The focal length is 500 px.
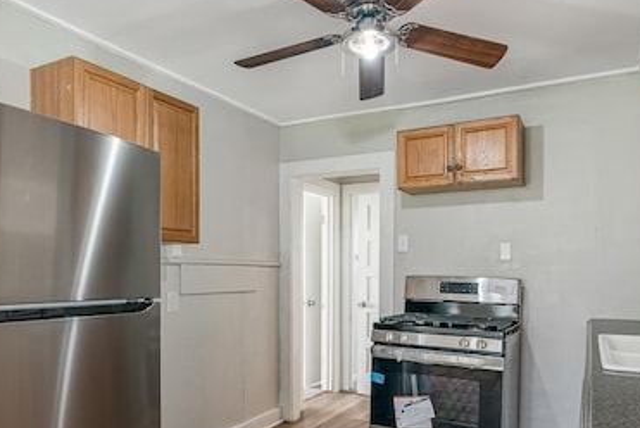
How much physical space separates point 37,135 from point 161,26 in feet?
4.25

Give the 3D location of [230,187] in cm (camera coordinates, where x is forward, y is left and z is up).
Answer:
(352, 61, 17)

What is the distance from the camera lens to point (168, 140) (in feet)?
8.42

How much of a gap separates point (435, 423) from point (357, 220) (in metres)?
2.57

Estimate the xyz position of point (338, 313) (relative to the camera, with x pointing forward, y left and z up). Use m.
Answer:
(4.97, -0.19, -1.01)

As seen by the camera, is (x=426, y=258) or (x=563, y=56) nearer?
(x=563, y=56)

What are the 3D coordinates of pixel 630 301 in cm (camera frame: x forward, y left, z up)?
(280, -178, -51)

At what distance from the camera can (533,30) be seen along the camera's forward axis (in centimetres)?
247

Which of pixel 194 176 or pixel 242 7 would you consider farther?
pixel 194 176

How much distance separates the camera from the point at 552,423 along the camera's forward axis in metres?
2.91

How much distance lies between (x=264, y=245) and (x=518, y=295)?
6.01 ft

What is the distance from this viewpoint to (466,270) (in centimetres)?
328

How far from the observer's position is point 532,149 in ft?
10.4

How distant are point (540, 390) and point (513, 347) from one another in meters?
0.46

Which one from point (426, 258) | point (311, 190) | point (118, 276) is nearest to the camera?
point (118, 276)

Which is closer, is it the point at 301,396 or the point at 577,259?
the point at 577,259

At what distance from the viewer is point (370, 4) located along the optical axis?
1.93m

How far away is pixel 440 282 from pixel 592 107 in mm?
1379

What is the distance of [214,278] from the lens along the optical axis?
331cm

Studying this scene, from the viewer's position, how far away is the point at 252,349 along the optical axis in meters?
3.62

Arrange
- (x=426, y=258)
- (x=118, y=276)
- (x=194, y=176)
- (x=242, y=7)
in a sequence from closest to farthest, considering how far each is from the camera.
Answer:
(x=118, y=276)
(x=242, y=7)
(x=194, y=176)
(x=426, y=258)

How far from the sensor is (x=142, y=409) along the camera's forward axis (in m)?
1.68

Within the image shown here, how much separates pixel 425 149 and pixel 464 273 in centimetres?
85
